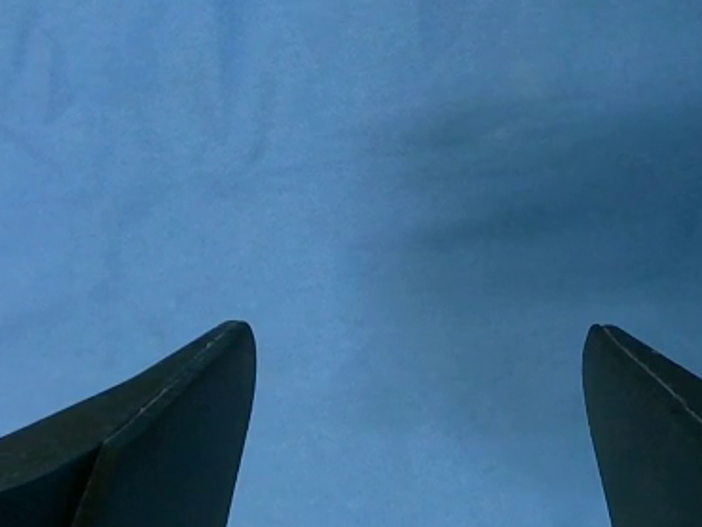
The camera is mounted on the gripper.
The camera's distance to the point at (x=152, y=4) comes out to 194 millimetres.
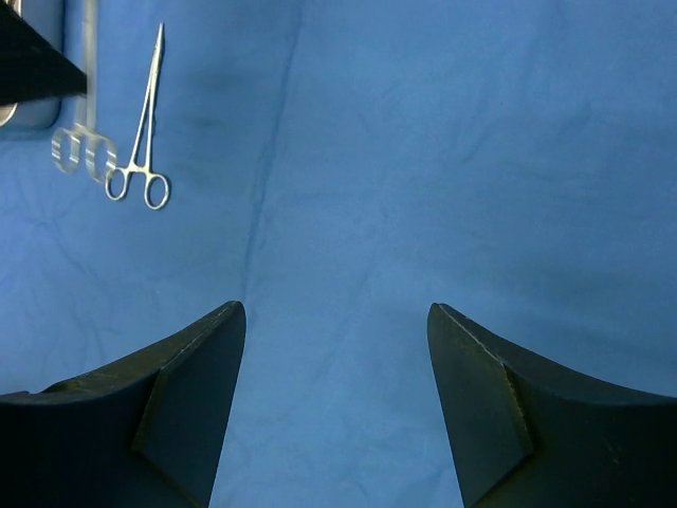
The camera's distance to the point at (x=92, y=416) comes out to 61 millimetres.
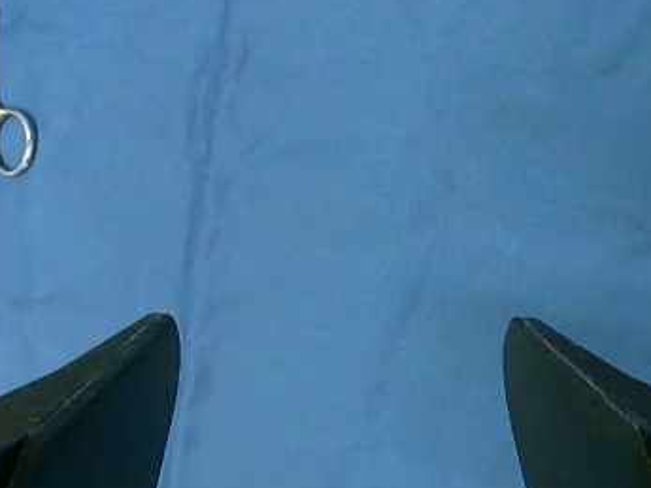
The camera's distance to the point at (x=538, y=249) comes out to 254 millimetres.
